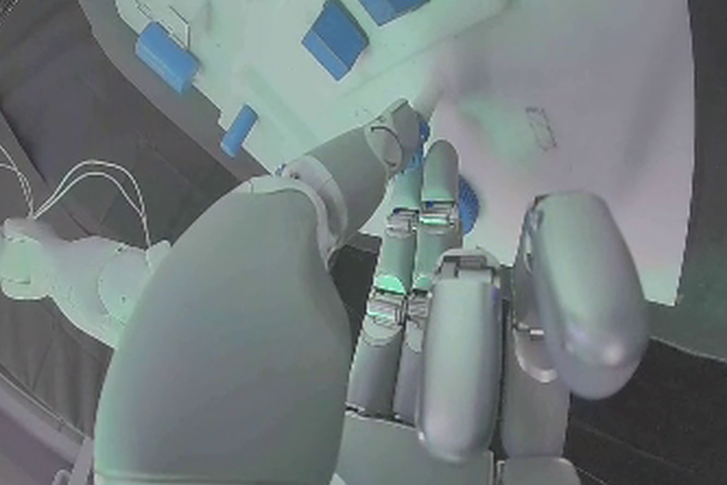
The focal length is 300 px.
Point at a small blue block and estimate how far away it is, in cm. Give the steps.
Pixel: (337, 40)
Endpoints: (316, 18), (355, 57)
Size in pixels = sqrt((355 - 316)^2 + (57 - 18)^2) = 55 px
Physical size ≈ 2.0 cm
Distance from the camera = focal length * physical size / size in pixels = 300 * 2.0 / 55 = 10.9 cm
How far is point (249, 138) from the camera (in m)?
0.314
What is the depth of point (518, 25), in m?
0.076
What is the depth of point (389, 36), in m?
0.106
